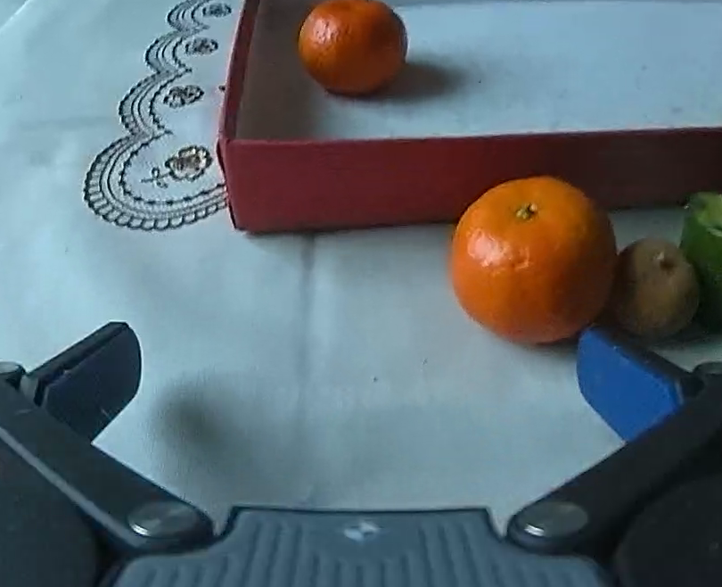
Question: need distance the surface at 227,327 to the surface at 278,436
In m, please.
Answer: 0.039 m

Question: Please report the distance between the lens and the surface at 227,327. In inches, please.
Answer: I'd estimate 7.1 in.

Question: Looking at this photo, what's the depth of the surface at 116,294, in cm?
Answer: That's 18.8 cm.

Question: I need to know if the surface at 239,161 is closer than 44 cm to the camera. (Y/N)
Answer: Y.

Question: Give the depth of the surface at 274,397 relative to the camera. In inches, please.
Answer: That's 6.4 in.

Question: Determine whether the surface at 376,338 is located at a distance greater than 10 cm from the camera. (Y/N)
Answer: Y.

